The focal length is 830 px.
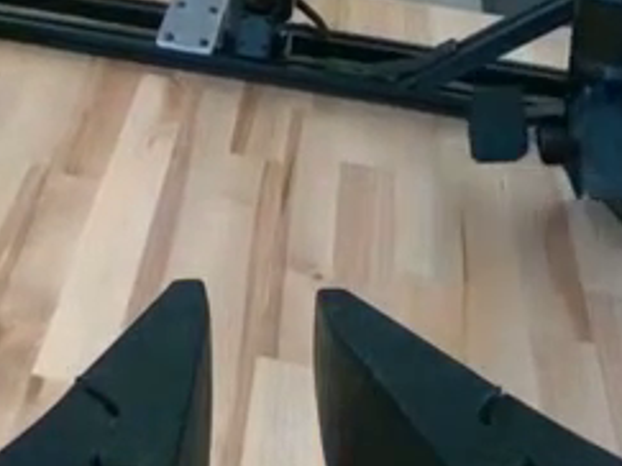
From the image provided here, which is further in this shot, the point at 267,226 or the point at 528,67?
the point at 528,67

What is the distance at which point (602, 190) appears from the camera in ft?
1.89

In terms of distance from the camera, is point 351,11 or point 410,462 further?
point 351,11

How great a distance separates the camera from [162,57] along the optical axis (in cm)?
70.5

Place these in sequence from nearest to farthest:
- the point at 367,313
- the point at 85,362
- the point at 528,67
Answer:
the point at 367,313, the point at 85,362, the point at 528,67

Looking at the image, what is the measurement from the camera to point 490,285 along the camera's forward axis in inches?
23.75

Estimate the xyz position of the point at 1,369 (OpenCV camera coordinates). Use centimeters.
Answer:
(-18.5, 8.2, 48.2)

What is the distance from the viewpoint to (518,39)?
0.68m

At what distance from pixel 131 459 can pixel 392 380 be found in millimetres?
28

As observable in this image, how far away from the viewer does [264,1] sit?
2.192 feet

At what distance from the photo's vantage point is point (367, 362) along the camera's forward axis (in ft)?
0.28

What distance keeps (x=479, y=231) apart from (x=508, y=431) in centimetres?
57.7

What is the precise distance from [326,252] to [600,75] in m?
0.21

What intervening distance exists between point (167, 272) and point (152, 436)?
0.50 meters

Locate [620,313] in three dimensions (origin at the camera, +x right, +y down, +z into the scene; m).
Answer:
(0.210, 0.054, 0.608)

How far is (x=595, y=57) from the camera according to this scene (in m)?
0.55

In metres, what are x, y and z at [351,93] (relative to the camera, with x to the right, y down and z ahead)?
(0.033, -0.120, 0.717)

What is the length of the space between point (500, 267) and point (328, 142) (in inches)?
6.54

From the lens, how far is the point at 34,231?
1.827ft

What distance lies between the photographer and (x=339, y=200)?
2.076ft

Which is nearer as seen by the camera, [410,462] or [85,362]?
[410,462]

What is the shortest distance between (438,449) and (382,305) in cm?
50.5

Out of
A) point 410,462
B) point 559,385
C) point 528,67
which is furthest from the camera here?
point 528,67
